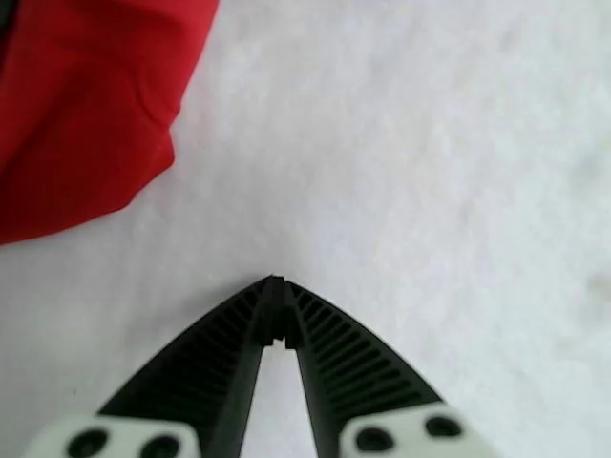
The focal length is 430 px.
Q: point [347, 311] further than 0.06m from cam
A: Yes.
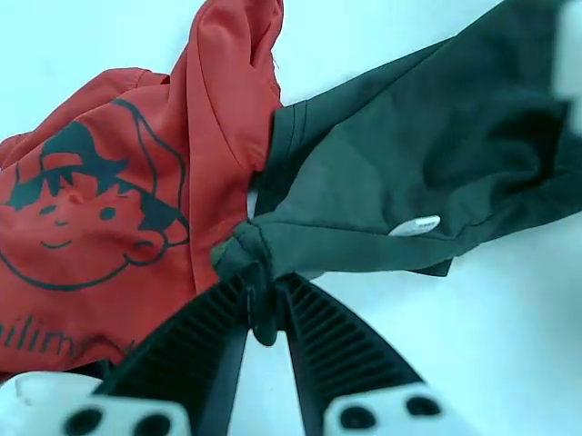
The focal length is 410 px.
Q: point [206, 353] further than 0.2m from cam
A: No.
